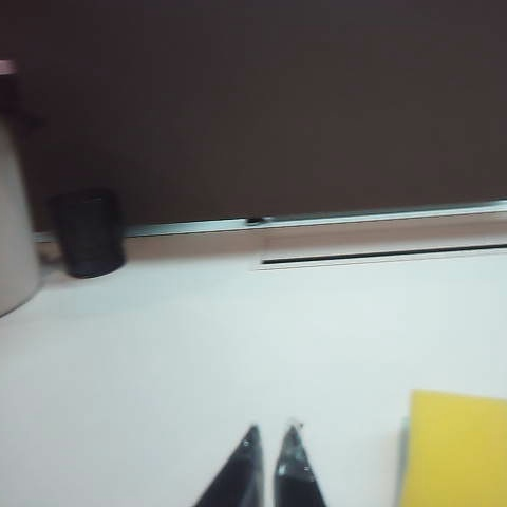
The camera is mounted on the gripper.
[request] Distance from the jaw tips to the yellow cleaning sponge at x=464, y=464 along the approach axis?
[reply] 116 mm
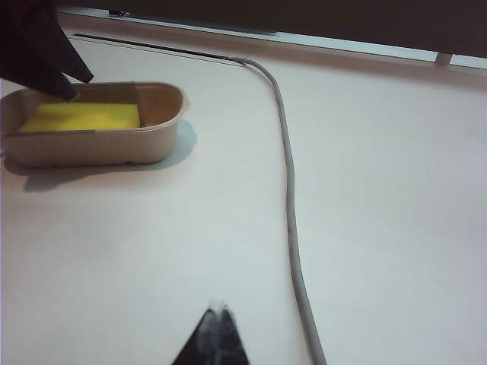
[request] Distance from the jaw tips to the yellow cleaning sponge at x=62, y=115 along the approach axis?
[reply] 282 mm
